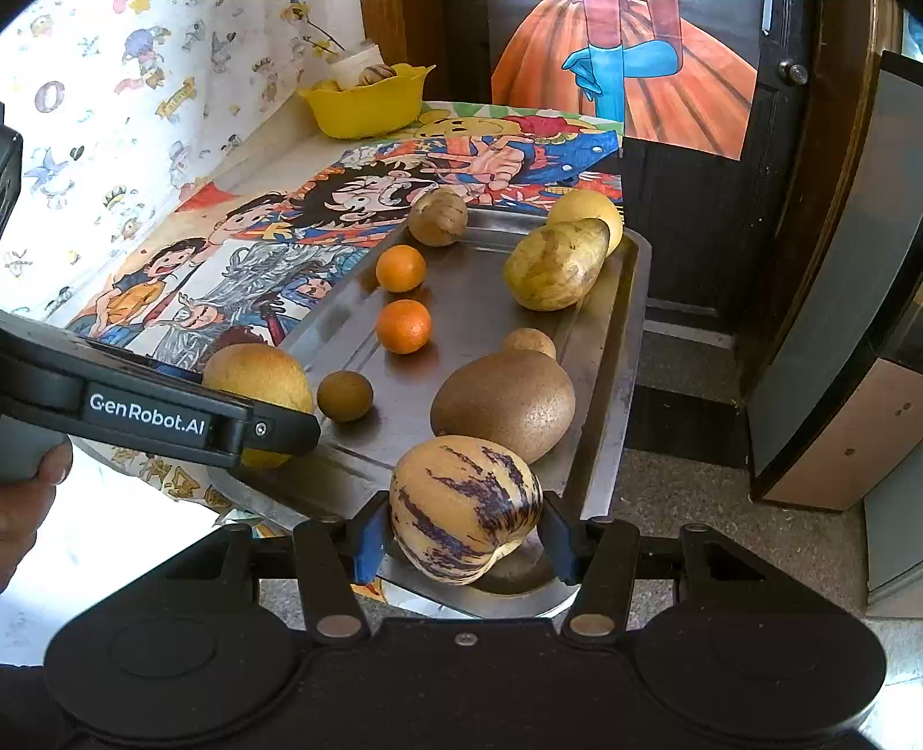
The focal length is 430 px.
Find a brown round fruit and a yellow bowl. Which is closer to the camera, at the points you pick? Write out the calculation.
Brown round fruit: at (344, 394), depth ≈ 21.1 cm
Yellow bowl: at (379, 108), depth ≈ 51.0 cm
Comparison: 21.1 < 51.0
Closer to the camera: brown round fruit
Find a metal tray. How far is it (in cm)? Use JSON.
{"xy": [466, 295], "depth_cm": 28.7}
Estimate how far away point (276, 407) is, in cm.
15.5
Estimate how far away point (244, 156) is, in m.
0.496
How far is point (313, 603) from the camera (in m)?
0.061
